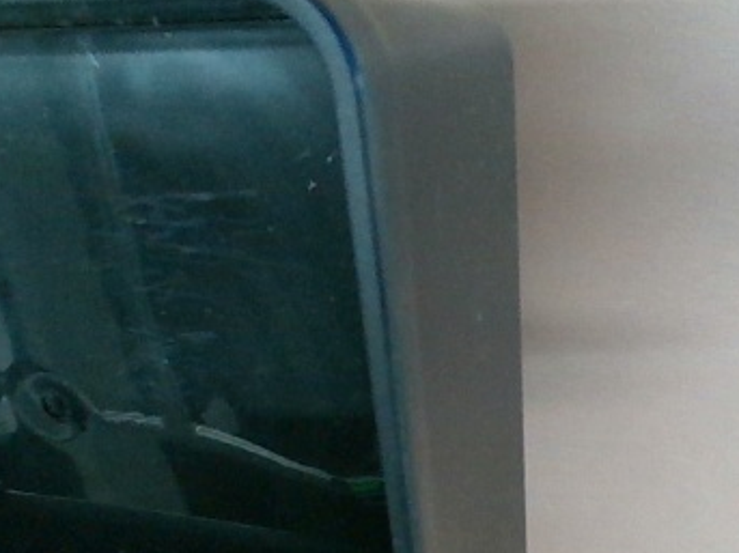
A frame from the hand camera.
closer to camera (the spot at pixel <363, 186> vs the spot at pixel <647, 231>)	the spot at pixel <363, 186>
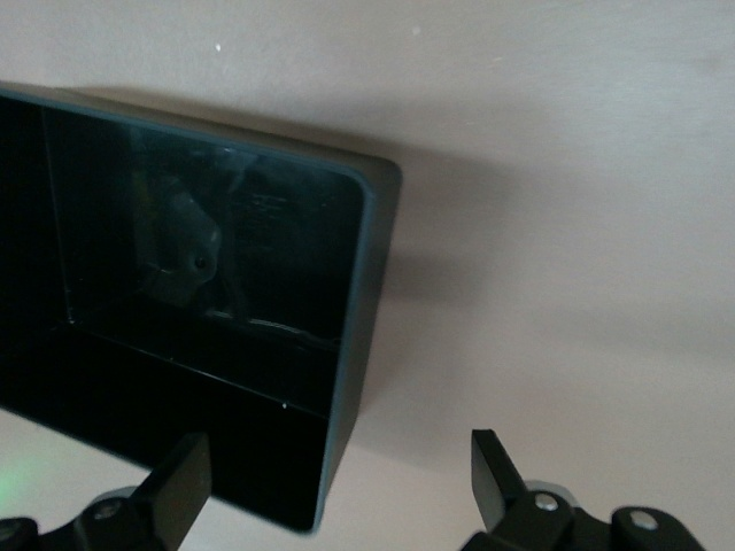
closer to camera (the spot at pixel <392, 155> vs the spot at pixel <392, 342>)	the spot at pixel <392, 155>
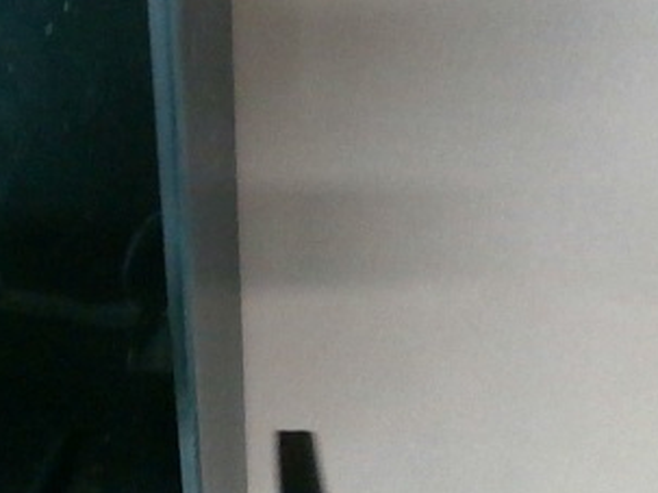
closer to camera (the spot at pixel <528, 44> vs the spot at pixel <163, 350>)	the spot at pixel <528, 44>
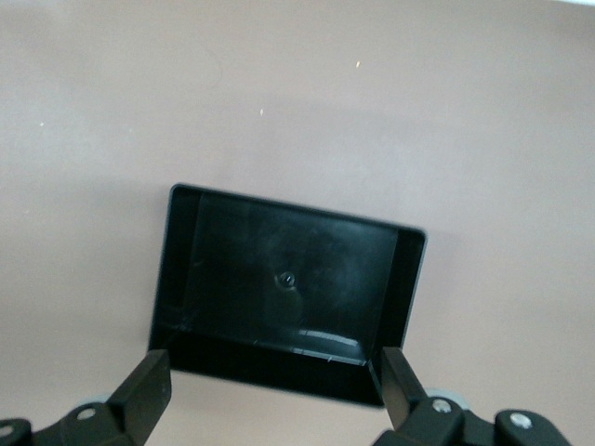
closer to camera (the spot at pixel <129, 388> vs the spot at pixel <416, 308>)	the spot at pixel <129, 388>
